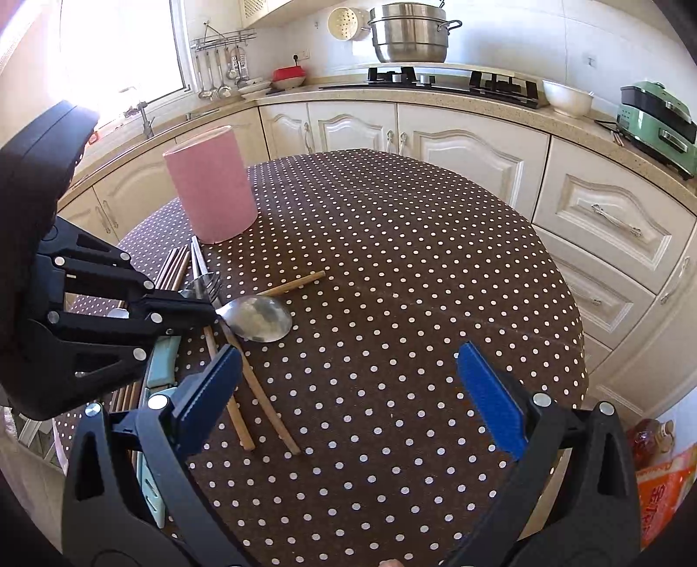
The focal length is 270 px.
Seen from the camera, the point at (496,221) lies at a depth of 23.0 centimetres.
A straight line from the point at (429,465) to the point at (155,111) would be 189.4 centimetres long.
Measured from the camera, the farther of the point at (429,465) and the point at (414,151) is the point at (414,151).
